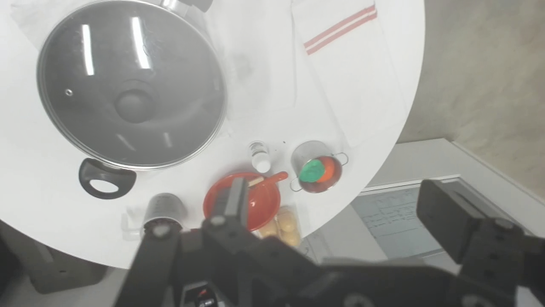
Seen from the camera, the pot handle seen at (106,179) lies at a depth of 0.487 meters.
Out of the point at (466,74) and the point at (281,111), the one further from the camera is the point at (466,74).
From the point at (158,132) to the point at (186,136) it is 0.042 meters.
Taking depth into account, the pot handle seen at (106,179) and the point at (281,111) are 0.324 meters apart.
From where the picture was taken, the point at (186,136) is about 0.479 meters away.
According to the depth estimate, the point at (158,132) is 0.471 meters from the camera.
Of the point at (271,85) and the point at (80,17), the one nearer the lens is the point at (80,17).
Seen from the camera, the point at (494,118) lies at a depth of 1.605 meters.
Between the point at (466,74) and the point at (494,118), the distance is 0.342 meters.
